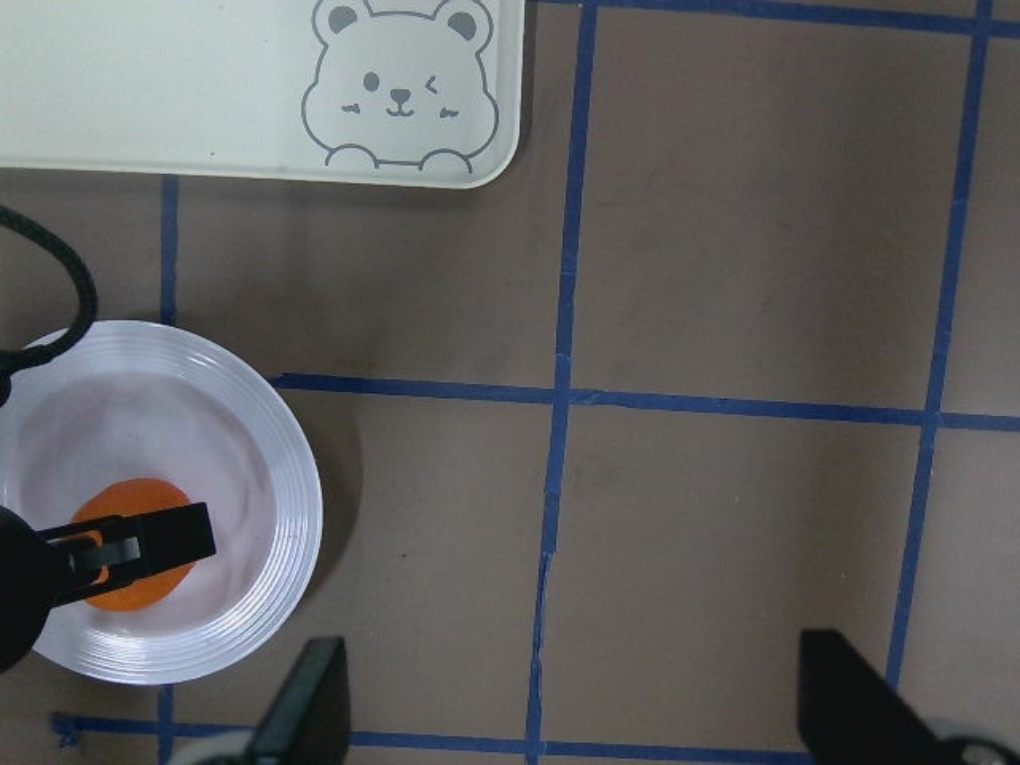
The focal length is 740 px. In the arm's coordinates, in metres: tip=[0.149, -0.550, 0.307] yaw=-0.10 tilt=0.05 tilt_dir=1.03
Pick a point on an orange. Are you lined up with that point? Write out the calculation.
Orange: pixel (139, 494)
Where the gripper would land: (524, 439)
Error right in the picture ~ -0.226 m
Error up in the picture ~ -0.022 m
Picture right, in the arm's axes = (cos(yaw), sin(yaw)) = (cos(-0.10), sin(-0.10)) = (0.995, -0.100)
Picture up, in the arm's axes = (-sin(yaw), cos(yaw)) = (0.100, 0.995)
Move = error right * picture right + error up * picture up = -0.226 * (0.995, -0.100) + (-0.022) * (0.100, 0.995) = (-0.227, 0.001) m
New position = tip + move = (0.149, -0.550) + (-0.227, 0.001) = (-0.078, -0.549) m
Length of the move = sqrt((-0.227)**2 + 0.001**2) = 0.227 m
Lined up (within 0.02 m)? 0.227 >= 0.02, so no
